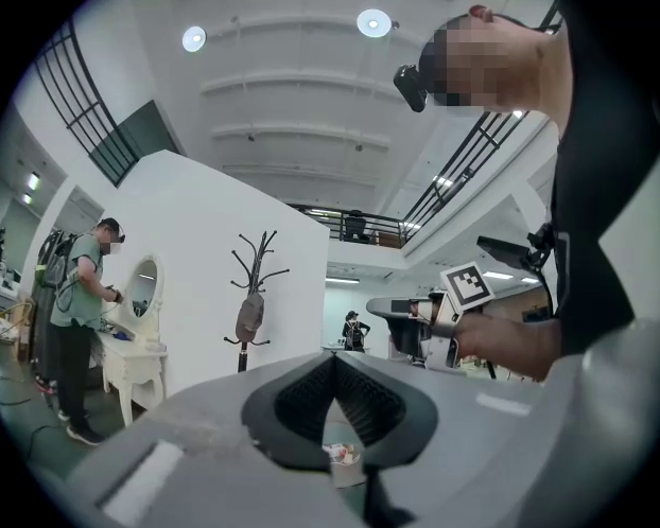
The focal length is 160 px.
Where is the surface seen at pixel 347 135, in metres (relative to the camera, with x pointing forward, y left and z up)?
(3.691, -0.476, 3.533)

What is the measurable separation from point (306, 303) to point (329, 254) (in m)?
1.64

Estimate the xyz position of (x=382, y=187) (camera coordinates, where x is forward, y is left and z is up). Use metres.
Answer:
(4.792, -1.703, 2.509)

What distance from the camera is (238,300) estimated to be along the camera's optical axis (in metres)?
1.13

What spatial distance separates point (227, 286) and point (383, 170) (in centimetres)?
522.1

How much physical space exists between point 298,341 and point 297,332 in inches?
2.73

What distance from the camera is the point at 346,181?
5162mm

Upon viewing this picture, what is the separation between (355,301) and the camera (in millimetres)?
3941

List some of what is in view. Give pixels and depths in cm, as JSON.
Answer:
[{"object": "coat stand", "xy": [243, 342], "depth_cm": 78.7}]

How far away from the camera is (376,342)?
3.67 meters

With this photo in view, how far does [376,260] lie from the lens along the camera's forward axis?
2.93 meters

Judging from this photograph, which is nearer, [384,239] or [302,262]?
[302,262]

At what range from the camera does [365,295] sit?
405.3 centimetres

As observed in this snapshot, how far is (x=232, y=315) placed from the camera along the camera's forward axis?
107.8 cm

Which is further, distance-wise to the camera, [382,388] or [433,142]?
[433,142]

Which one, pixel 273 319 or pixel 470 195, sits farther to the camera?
pixel 470 195

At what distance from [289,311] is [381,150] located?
16.257 ft

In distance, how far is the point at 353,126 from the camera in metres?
3.48
